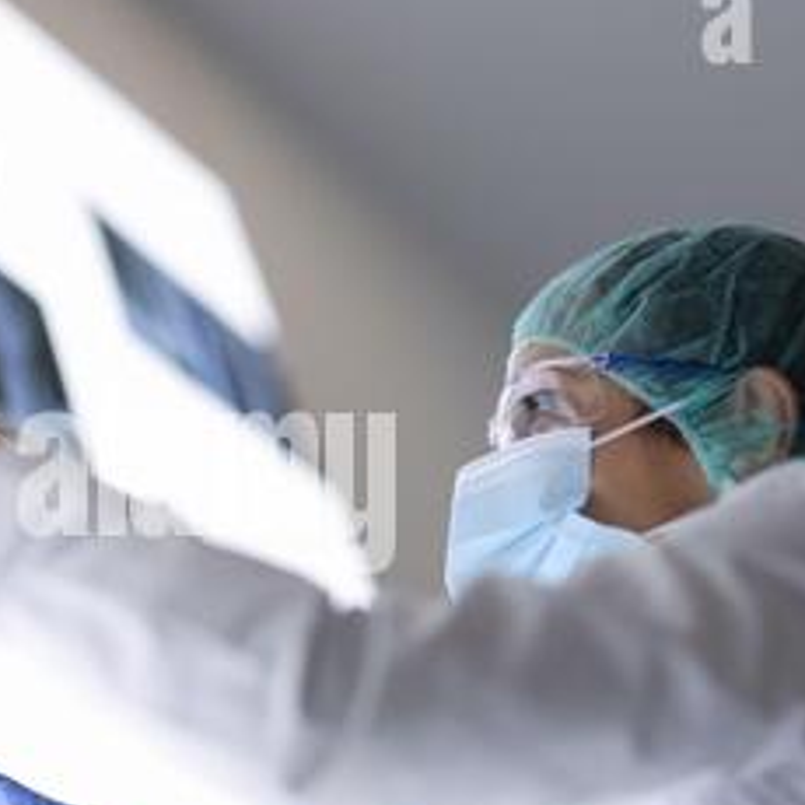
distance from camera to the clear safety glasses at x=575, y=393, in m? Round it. 1.7 m
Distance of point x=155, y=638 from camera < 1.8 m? Yes
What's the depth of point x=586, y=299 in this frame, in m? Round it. 1.8 m
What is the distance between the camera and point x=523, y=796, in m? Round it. 1.3 m
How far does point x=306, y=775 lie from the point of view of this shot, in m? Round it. 1.3 m
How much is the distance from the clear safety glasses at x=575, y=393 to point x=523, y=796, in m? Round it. 0.5 m
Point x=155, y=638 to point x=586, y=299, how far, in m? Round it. 0.6 m
